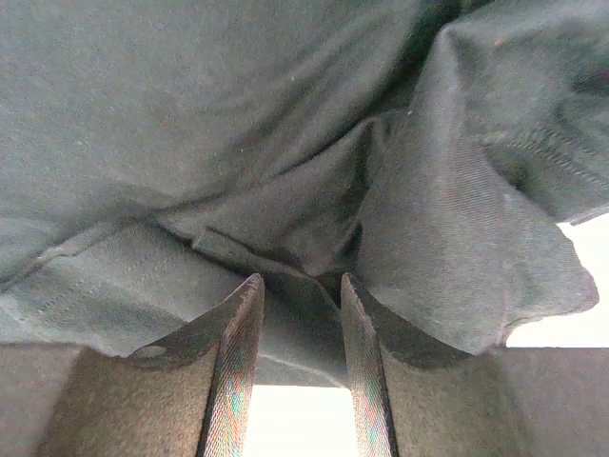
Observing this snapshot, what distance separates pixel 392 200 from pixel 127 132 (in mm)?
108

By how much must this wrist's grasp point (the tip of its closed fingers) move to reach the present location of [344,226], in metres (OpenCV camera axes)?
(0.019, -0.022, 0.012)

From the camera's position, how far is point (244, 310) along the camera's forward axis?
10.3cm

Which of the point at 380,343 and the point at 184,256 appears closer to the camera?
the point at 380,343

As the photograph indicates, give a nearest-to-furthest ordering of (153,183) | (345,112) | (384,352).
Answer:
(384,352) < (345,112) < (153,183)

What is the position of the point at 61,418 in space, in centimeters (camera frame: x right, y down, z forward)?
(-2.1, 1.6, 3.3)

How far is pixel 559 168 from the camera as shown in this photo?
12.9 centimetres

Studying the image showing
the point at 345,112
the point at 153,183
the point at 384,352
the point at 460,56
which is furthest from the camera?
the point at 153,183

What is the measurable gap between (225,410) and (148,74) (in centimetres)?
12.2

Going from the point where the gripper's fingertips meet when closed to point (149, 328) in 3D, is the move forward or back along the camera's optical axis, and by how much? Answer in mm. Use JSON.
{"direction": "forward", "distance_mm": 26}

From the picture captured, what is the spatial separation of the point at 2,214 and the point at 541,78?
0.740ft

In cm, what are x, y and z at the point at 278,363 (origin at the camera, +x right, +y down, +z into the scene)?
(-1.3, 6.5, 18.5)

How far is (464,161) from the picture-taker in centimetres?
12.8

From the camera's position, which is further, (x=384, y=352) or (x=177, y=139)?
(x=177, y=139)

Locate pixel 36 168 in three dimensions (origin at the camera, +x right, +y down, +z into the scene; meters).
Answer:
(-0.115, -0.027, 0.159)

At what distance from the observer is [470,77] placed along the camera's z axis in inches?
4.76

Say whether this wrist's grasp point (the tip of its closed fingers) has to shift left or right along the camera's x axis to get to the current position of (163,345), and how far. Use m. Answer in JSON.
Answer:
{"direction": "left", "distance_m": 0.029}

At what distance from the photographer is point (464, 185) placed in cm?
12.9

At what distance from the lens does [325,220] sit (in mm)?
162

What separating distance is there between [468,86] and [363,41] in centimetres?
3.9

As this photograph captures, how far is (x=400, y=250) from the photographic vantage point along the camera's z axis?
139mm

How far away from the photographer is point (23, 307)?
16.7cm

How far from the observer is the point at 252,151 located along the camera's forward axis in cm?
15.1

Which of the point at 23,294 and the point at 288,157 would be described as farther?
the point at 23,294

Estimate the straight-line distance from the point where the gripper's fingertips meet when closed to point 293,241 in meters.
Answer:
0.023

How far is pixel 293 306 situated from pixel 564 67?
133mm

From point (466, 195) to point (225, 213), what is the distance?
9.4cm
